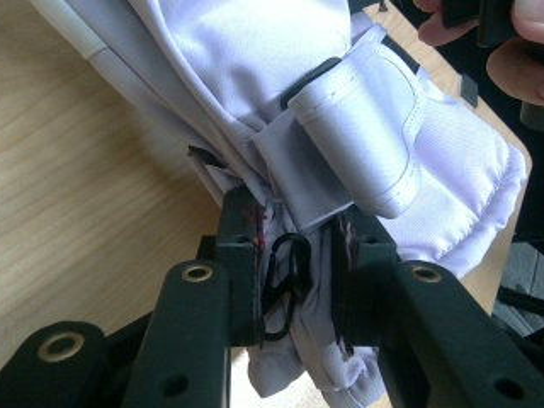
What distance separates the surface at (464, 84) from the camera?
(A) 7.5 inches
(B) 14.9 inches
B
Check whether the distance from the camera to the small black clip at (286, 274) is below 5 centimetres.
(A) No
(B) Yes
A
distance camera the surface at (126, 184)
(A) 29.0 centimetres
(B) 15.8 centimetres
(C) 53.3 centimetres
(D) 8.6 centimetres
B
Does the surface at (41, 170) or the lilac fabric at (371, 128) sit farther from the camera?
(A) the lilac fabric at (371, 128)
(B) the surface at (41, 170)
B
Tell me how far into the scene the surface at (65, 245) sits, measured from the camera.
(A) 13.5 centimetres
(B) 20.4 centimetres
A
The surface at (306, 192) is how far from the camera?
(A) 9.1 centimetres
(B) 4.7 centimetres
A
